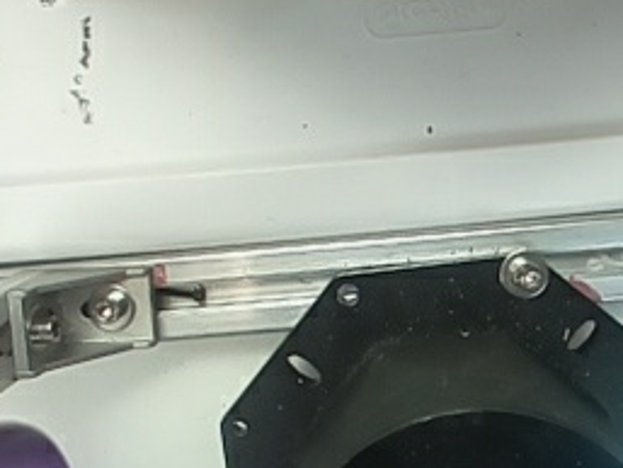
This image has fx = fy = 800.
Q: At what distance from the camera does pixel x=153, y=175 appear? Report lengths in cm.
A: Approx. 29.8 cm
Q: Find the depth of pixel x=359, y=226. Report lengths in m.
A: Approx. 0.294 m
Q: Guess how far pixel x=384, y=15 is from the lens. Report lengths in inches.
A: Approx. 11.1 in
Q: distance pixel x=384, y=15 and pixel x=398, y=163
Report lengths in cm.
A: Approx. 5.3 cm
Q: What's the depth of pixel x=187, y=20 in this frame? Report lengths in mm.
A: Approx. 290 mm
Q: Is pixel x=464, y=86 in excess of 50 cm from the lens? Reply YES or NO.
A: NO
